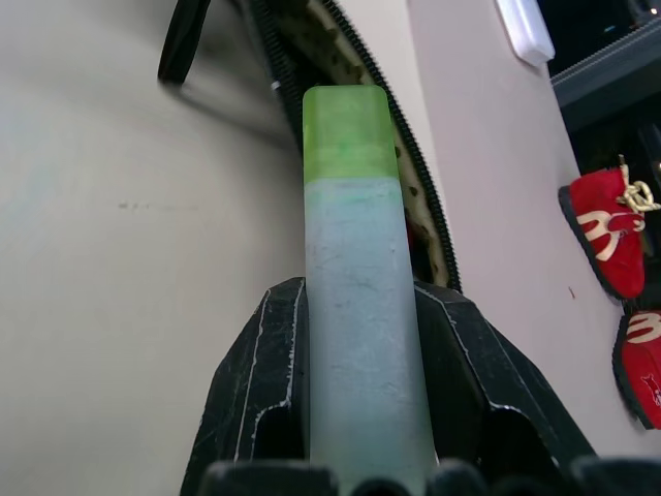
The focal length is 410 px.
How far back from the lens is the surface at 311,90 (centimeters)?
10.8 cm
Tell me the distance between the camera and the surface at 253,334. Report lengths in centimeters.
7.3 cm
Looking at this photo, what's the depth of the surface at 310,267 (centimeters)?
9.2 cm
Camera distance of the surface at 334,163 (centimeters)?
9.9 cm
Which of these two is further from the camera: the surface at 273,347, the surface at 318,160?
the surface at 318,160
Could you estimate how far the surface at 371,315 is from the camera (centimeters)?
8.3 cm
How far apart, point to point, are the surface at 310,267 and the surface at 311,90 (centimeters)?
4.9 cm
